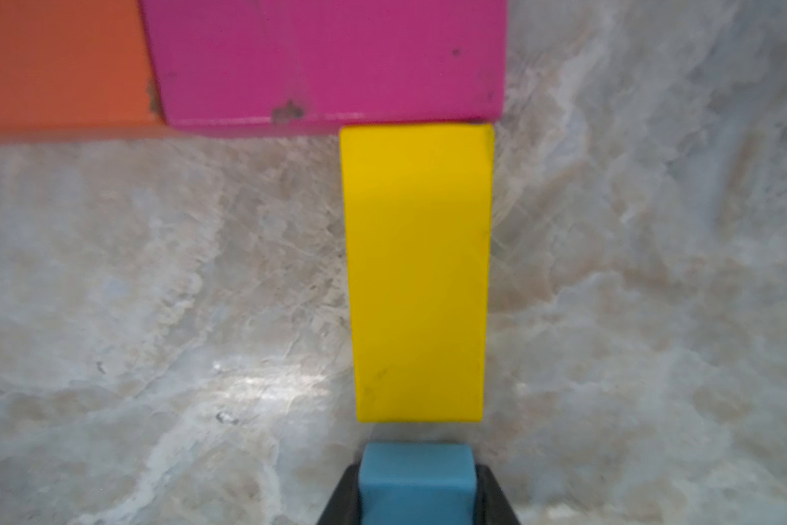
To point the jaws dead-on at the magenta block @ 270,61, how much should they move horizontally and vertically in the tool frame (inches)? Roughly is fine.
Left by 1in; up by 4in.
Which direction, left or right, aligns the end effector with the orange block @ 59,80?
Left.
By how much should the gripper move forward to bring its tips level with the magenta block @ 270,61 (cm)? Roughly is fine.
About 1cm.
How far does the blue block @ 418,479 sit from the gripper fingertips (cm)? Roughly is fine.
About 2cm.
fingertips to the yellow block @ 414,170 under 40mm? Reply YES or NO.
NO.
